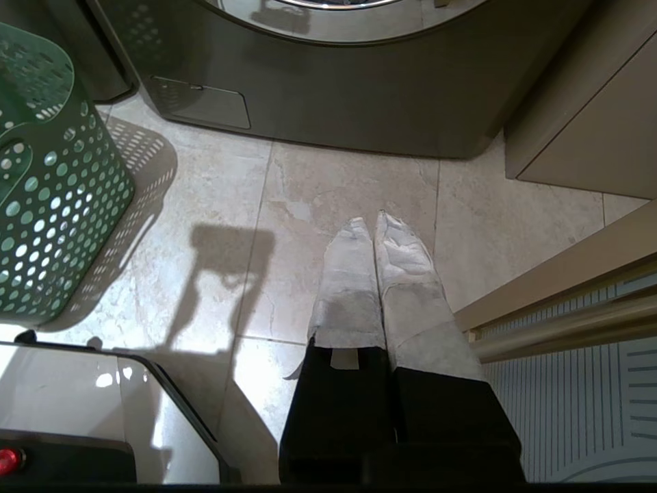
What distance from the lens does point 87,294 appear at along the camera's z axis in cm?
77.0

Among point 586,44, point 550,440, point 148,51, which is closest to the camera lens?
point 550,440

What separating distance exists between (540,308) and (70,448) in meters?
0.522

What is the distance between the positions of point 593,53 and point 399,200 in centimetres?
38.0

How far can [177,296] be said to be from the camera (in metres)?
0.775

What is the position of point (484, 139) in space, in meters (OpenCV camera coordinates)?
(0.275, -0.189, 0.777)

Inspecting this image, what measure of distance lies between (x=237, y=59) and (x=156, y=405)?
48.4 cm

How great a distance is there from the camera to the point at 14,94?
28.32 inches

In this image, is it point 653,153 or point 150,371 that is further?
point 653,153

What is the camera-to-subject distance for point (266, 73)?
0.673 m

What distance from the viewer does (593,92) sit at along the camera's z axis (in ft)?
1.946

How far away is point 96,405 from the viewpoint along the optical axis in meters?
0.490

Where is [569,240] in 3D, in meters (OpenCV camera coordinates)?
(0.450, -0.011, 0.815)

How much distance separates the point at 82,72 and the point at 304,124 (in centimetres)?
41.7

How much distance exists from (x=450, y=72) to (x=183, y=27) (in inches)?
14.85

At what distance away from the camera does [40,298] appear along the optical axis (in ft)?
2.157

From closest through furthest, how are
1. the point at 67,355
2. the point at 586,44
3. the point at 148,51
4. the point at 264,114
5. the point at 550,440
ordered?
the point at 550,440
the point at 67,355
the point at 586,44
the point at 148,51
the point at 264,114

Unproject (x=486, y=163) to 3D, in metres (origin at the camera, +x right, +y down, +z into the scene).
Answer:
(0.310, -0.161, 0.860)

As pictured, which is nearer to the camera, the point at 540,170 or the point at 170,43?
the point at 170,43

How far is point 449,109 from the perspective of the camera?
2.279 feet

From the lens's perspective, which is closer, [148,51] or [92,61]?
[148,51]

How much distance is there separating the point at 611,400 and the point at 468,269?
1.518ft

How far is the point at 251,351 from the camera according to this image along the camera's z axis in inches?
29.50
